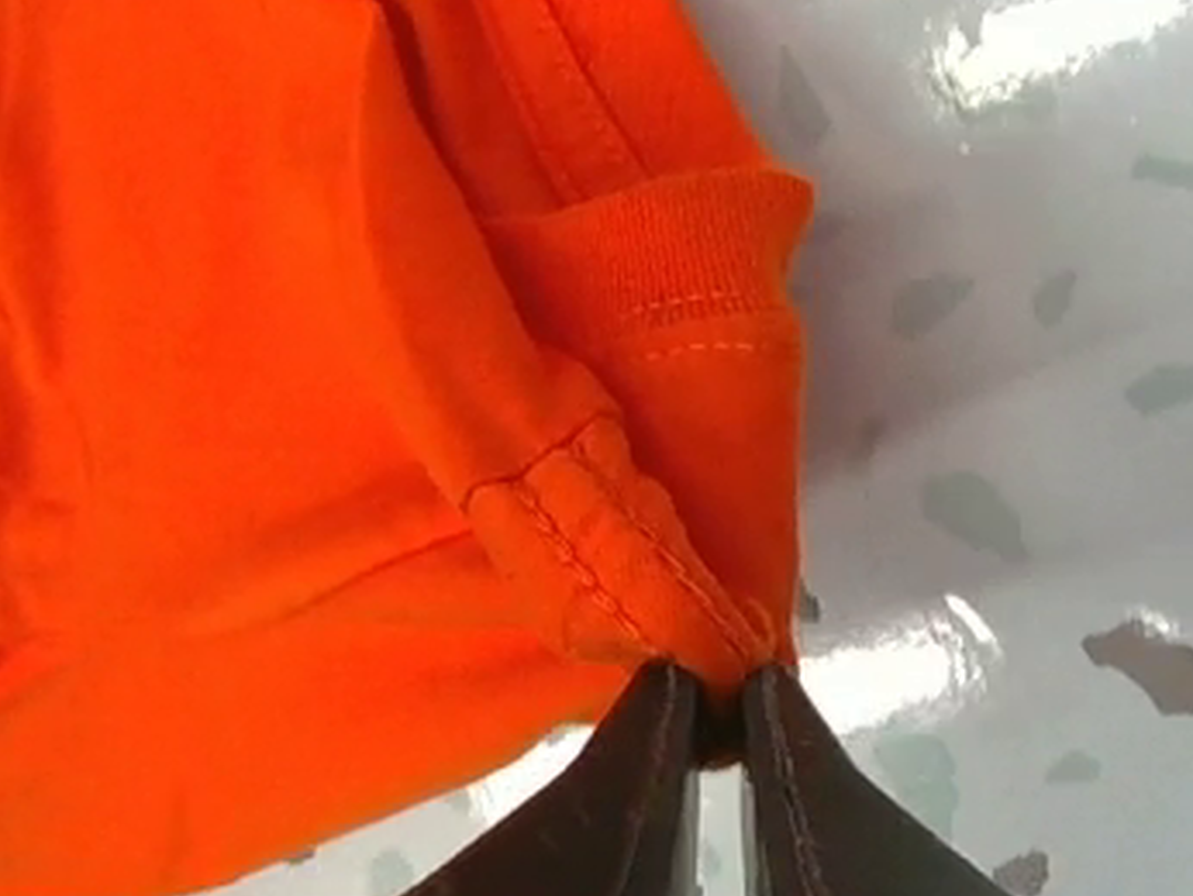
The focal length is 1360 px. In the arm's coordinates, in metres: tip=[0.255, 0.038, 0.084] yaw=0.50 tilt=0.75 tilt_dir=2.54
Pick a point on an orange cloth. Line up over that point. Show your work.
Orange cloth: pixel (201, 353)
Spot straight below the gripper: (906, 537)
Gap right in the image ~ -0.126 m
Gap up in the image ~ 0.026 m
Image right, in the arm's axes = (cos(yaw), sin(yaw)) = (cos(0.50), sin(0.50)) = (0.878, 0.479)
Image up, in the arm's axes = (-sin(yaw), cos(yaw)) = (-0.479, 0.878)
Move = gap right * image right + gap up * image up = -0.126 * (0.878, 0.479) + 0.026 * (-0.479, 0.878) = (-0.123, -0.038) m
Goal = tip + move = (0.255, 0.038) + (-0.123, -0.038) = (0.132, 0.000) m
Length of the move = sqrt((-0.123)**2 + (-0.038)**2) = 0.129 m
Lined up before moving (within 0.02 m)? 0.129 >= 0.02, so no
